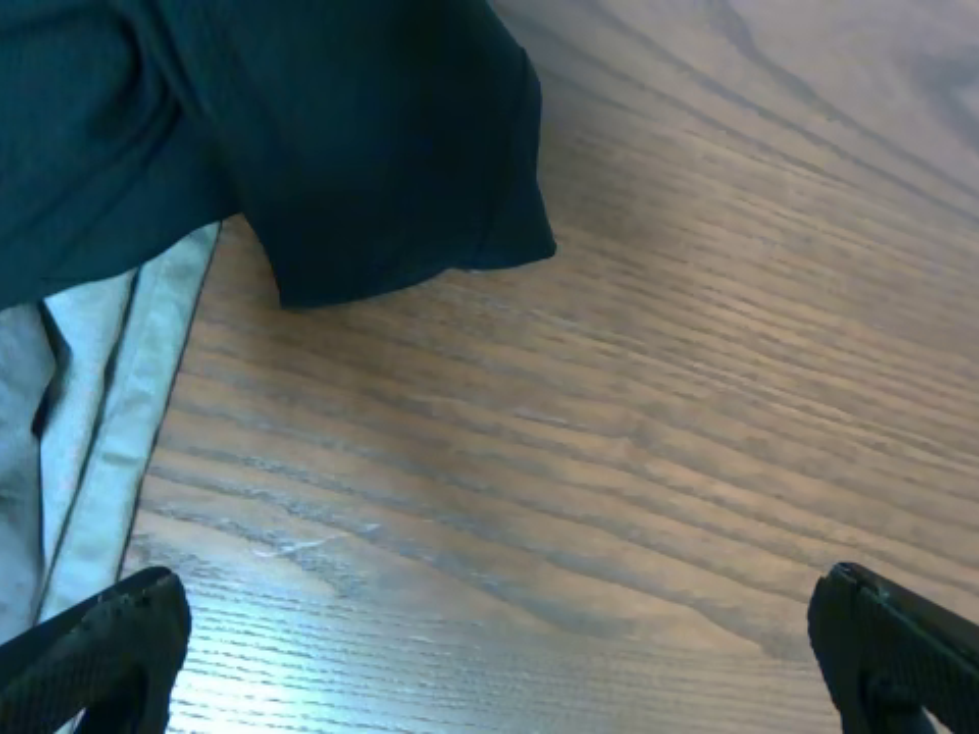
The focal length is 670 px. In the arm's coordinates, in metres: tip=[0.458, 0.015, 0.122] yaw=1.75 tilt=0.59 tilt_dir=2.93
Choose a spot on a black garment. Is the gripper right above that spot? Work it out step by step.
Black garment: at (74, 125)
Going straight down, the gripper lands at: (401, 500)
Offset right in the image ≈ -0.091 m
Offset up in the image ≈ 0.102 m
Image right, in the arm's axes = (cos(yaw), sin(yaw)) = (cos(1.75), sin(1.75)) = (-0.178, 0.984)
Image up, in the arm's axes = (-sin(yaw), cos(yaw)) = (-0.984, -0.178)
Move = offset right * image right + offset up * image up = -0.091 * (-0.178, 0.984) + 0.102 * (-0.984, -0.178) = (-0.084, -0.108) m
New position = tip + move = (0.458, 0.015) + (-0.084, -0.108) = (0.374, -0.093) m
Length of the move = sqrt((-0.084)^2 + (-0.108)^2) = 0.137 m
Lined up (within 0.02 m)? 0.137 >= 0.02, so no
